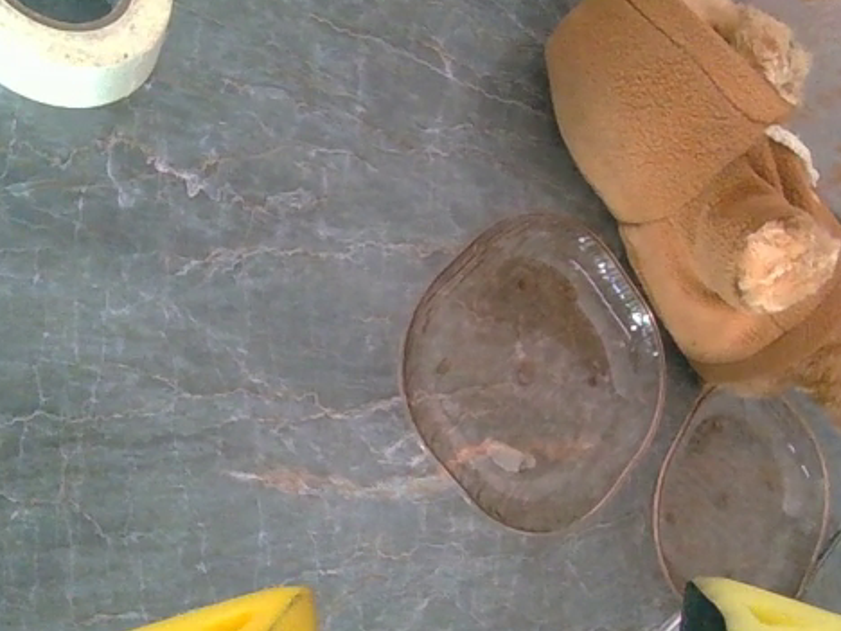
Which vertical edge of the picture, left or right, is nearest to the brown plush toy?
Right.

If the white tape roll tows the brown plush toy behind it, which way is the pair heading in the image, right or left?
Left.

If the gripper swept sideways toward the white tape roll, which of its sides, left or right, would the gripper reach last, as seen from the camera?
Left.

